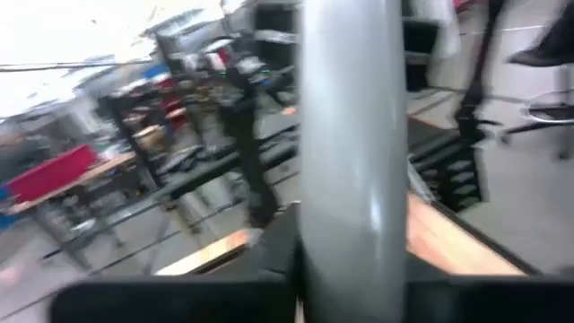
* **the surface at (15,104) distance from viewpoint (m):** 3.89
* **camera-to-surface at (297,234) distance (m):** 0.08
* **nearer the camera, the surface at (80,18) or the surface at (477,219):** surface at (477,219)
